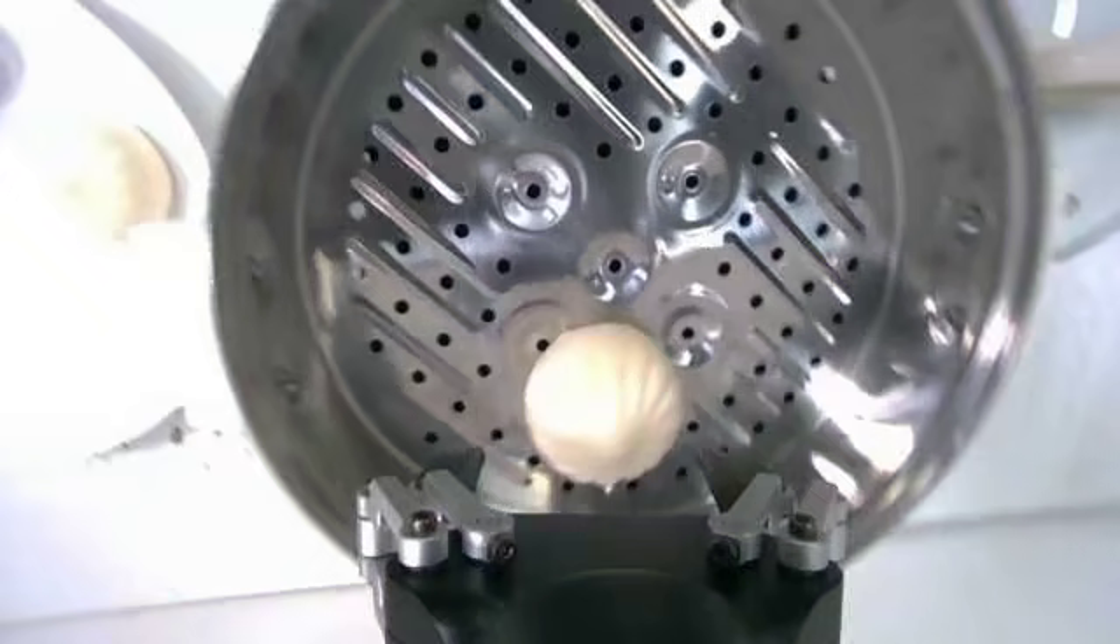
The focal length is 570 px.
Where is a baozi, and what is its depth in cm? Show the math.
Location: (604, 403)
Endpoints: (546, 462), (660, 348)
Apparent span = √((660 − 546)² + (462 − 348)²) = 161 px
Physical span ≈ 7.4 cm
Distance from the camera = focal length × physical span ÷ apparent span = 570 × 7.4 ÷ 161 = 26.2 cm
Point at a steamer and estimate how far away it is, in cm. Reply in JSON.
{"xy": [788, 210], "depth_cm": 26.9}
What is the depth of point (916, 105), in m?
0.237
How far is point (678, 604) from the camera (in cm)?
13.0
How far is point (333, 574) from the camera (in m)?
0.477
